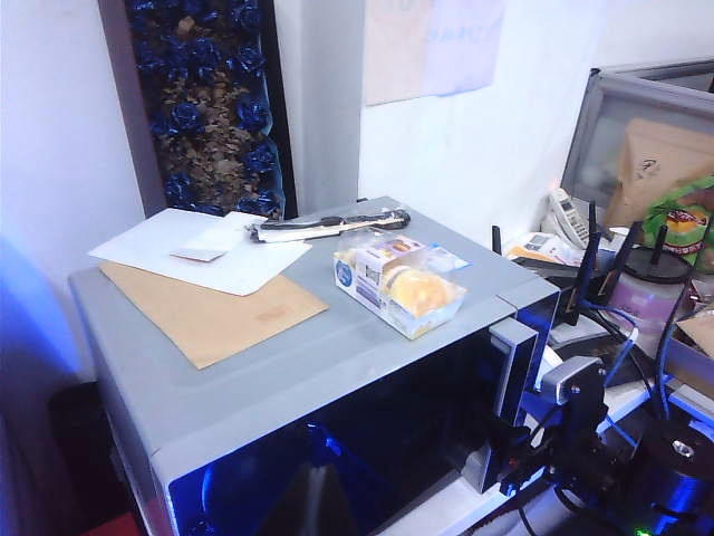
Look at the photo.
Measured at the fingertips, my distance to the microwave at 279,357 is 14.3 in.
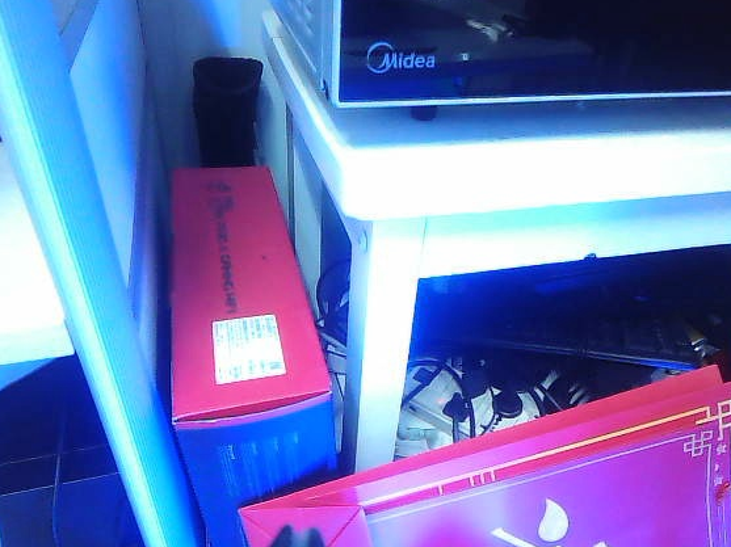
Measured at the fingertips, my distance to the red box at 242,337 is 14.4 in.
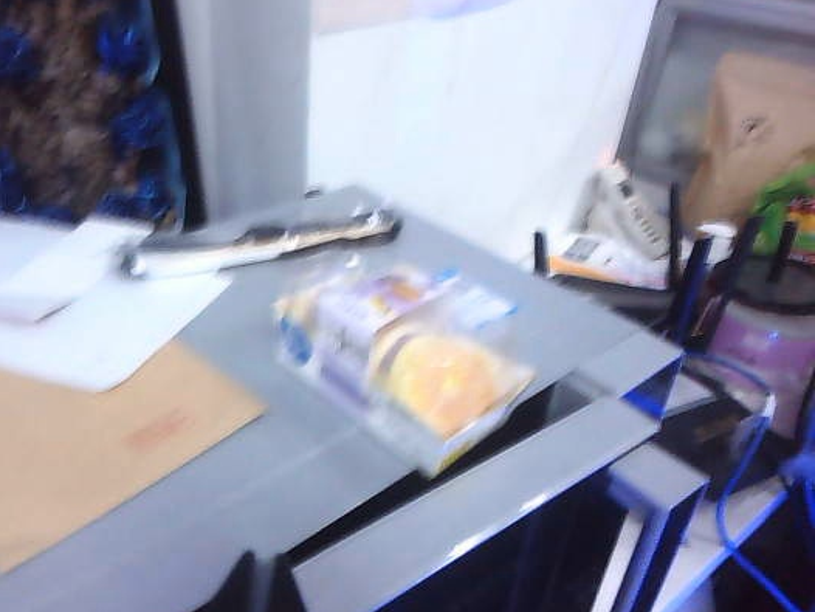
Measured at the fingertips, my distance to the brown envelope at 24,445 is 11.5 in.
